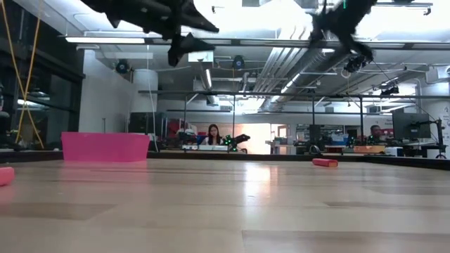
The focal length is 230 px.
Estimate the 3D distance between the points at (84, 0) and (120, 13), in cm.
7.8
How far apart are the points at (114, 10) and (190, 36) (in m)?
0.15
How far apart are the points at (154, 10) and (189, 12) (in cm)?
6.5
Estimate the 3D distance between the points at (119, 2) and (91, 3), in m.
0.07
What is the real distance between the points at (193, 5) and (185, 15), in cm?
3.4
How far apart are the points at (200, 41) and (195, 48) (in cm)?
2.3
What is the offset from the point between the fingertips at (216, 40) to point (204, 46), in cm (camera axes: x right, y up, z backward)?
-2.5, -0.8, -1.4
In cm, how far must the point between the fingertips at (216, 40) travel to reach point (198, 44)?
4.0
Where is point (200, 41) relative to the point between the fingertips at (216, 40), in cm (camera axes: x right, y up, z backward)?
-3.4, 0.7, -2.3
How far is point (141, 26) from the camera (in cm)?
45.3
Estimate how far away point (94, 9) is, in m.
0.46
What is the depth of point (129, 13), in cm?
43.6
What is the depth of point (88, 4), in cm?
45.7
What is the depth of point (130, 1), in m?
0.43
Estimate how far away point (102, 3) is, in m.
0.45
